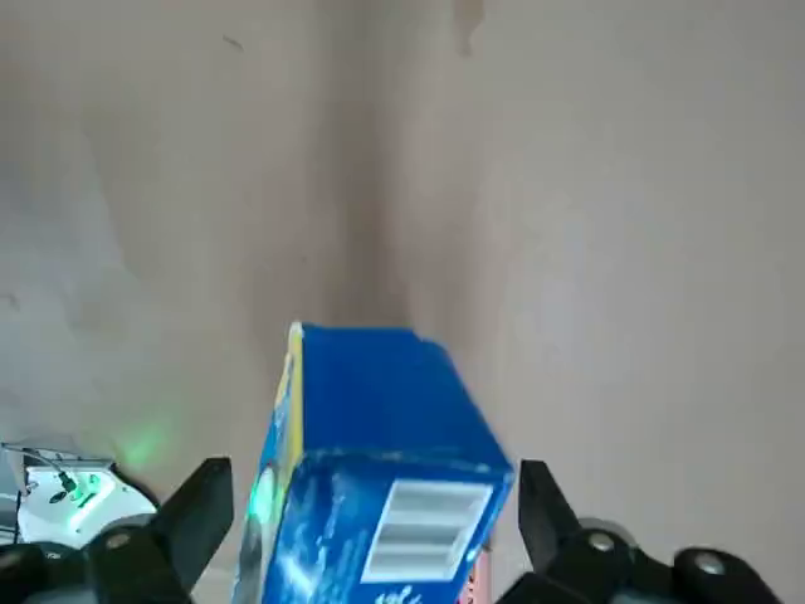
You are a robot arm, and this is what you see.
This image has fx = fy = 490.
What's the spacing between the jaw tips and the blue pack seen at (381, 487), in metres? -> 0.007
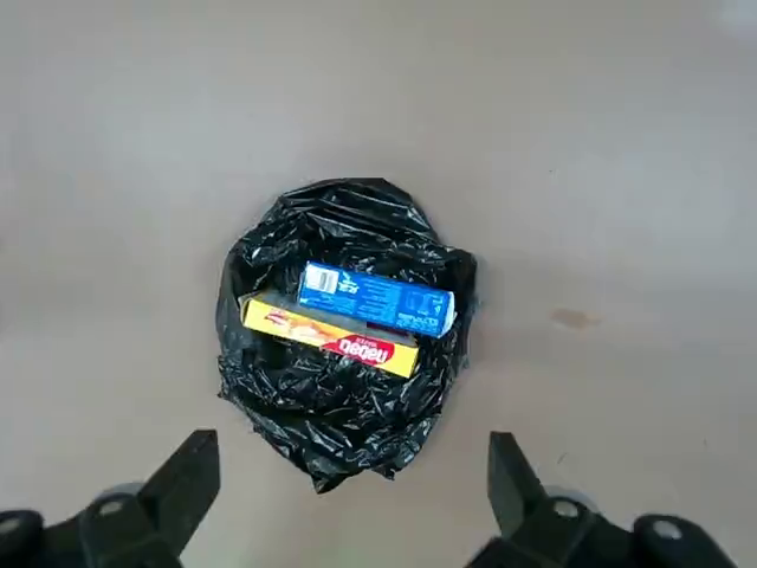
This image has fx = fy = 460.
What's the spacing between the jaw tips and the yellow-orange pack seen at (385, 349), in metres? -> 0.365
